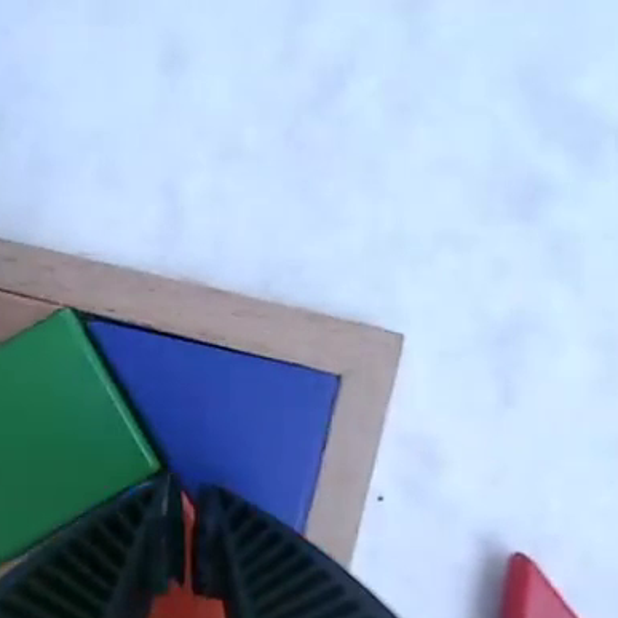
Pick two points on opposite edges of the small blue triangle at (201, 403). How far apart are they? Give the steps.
Real span ≈ 2.5 cm
Opposite edges: (184, 482), (215, 347)
Span in pixels = √((215 − 184)² + (482 − 347)²) = 139 px
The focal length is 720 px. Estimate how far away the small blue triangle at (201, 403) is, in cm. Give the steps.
Depth = focal length × real span / span in pixels = 720 × 2.5 / 139 = 12.9 cm
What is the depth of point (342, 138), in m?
0.14
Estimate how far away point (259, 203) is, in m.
0.14
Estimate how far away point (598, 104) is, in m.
0.14
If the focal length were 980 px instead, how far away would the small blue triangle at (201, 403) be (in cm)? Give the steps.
Depth = focal length × real span / span in pixels = 980 × 2.5 / 139 = 17.6 cm
